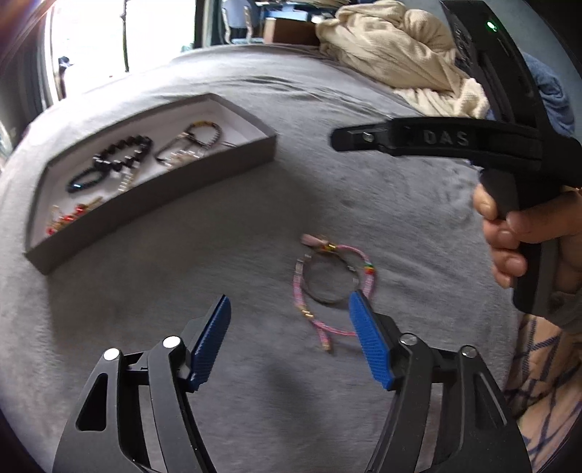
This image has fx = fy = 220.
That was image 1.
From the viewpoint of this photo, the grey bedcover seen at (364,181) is 247 millimeters away.
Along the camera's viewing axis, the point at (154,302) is 131 millimeters out.
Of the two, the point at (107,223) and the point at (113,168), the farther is the point at (113,168).
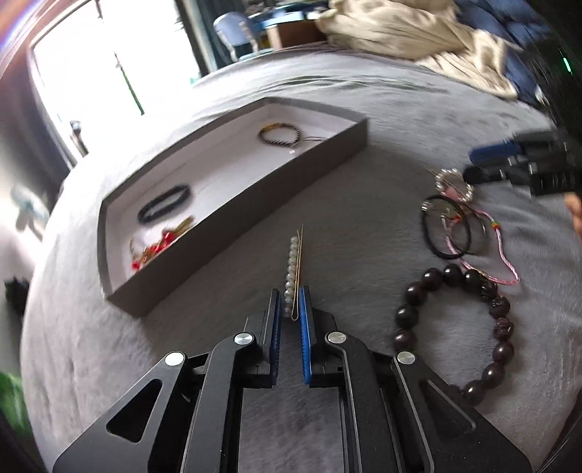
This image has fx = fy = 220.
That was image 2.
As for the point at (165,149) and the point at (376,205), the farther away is the point at (165,149).
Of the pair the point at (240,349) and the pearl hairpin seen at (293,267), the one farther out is the pearl hairpin seen at (293,267).
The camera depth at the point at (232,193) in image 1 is 204 millimeters.
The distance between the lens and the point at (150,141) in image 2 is 413 millimeters.
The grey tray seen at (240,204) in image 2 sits 155 millimeters from the camera.
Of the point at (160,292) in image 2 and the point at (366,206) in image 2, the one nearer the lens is the point at (160,292) in image 2.
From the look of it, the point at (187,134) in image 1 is 256 millimeters from the camera.
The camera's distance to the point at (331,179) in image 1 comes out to 238 millimeters.
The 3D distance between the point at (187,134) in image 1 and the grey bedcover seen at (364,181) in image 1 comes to 237 millimeters.
